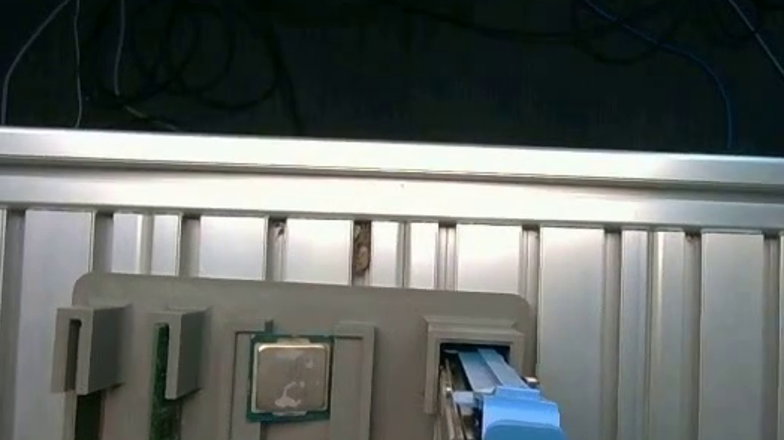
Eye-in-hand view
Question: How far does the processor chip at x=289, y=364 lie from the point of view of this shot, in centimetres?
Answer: 25.7 centimetres

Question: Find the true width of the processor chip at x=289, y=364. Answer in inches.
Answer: 1.3 inches

